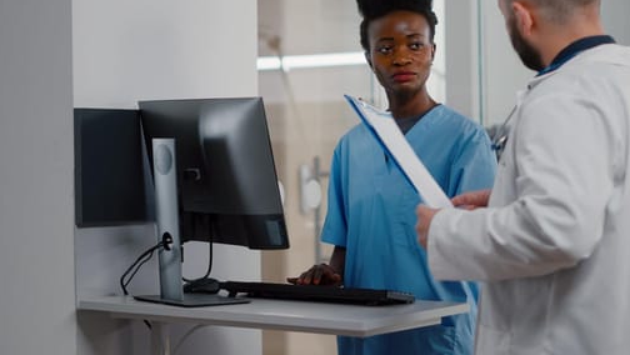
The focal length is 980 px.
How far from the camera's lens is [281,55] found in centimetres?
303

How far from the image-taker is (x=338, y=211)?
7.45 feet

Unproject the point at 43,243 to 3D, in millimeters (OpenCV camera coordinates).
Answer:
(-570, 138, 2065)

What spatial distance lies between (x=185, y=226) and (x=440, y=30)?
4.14 ft

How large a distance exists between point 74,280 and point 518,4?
42.2 inches

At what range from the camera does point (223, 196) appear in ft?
6.36

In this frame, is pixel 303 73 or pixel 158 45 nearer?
pixel 158 45

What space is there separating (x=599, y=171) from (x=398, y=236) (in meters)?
0.79

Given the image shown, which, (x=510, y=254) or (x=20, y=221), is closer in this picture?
(x=510, y=254)

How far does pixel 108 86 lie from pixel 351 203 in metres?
0.59

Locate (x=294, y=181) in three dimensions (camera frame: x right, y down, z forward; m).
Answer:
(-0.06, 0.01, 3.03)

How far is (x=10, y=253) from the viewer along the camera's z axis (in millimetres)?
2105

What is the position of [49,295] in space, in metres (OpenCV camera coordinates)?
(-0.55, 0.25, 2.05)

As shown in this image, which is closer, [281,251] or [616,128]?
[616,128]

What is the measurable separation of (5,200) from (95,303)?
12.6 inches

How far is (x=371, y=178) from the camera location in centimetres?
218

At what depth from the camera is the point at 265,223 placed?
1.91 m

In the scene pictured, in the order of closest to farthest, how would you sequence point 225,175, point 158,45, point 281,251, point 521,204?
point 521,204
point 225,175
point 158,45
point 281,251

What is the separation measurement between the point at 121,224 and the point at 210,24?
1.99ft

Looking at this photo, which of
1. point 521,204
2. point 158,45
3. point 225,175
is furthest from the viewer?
point 158,45

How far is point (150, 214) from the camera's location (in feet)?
7.21

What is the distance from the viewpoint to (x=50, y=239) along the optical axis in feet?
6.75

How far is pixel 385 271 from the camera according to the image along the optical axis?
6.96 ft
